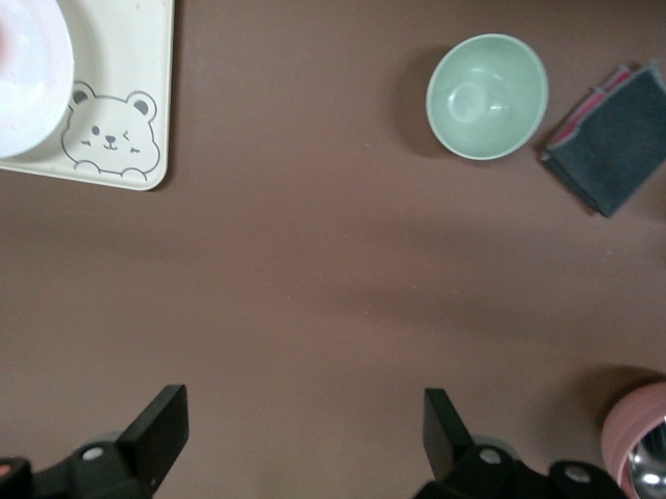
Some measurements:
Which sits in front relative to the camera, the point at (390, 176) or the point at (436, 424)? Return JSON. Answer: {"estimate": "point at (436, 424)"}
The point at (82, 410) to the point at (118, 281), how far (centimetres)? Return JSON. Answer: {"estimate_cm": 21.3}
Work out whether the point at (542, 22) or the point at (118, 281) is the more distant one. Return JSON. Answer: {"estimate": "point at (118, 281)"}
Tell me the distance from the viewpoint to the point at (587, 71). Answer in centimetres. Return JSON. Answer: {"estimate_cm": 44.1}
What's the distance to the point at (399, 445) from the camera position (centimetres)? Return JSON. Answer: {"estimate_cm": 57.9}
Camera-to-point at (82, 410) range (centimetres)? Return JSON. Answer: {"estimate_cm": 57.0}
